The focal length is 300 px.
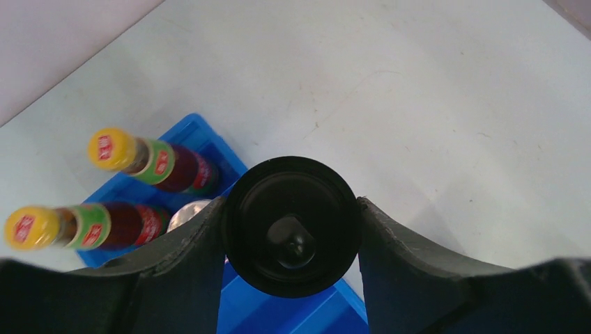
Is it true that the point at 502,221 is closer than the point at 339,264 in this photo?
No

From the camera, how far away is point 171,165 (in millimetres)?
277

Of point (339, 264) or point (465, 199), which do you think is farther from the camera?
point (465, 199)

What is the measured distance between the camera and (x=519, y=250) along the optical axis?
0.38 m

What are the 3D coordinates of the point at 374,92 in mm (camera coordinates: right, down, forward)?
(109, -106, 419)

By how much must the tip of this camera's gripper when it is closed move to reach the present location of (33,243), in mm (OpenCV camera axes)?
(-190, 37, 66)

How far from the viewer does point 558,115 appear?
0.40 meters

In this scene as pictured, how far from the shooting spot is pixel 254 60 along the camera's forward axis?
435 millimetres

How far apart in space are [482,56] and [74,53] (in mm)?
590

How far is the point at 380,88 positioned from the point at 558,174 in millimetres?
258

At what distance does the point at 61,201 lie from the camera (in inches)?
16.49

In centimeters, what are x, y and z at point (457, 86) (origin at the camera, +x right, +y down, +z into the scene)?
(22.3, -11.4, 41.4)

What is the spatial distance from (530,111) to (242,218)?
1.474 ft

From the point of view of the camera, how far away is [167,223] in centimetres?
37.8

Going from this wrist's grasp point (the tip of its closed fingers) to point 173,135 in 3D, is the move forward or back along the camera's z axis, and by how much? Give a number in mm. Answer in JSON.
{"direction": "forward", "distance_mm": 186}

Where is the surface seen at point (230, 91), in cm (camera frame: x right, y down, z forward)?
(-9.6, -11.0, 43.0)

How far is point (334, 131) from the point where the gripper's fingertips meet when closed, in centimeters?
27.8

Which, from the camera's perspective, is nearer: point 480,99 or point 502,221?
point 502,221

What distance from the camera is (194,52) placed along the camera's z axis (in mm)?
442

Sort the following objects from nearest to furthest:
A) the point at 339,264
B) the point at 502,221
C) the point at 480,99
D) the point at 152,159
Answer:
the point at 339,264 → the point at 152,159 → the point at 502,221 → the point at 480,99

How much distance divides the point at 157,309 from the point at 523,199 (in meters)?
0.46

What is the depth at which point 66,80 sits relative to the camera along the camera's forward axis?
445 millimetres

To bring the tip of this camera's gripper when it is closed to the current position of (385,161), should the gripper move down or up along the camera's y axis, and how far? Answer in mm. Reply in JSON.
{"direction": "up", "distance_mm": 27}

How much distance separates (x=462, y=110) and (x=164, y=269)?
43.9 cm

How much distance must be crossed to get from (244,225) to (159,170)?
0.568 feet

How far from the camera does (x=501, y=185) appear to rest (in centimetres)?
39.1

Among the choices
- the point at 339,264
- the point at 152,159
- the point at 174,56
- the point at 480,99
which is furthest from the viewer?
the point at 174,56
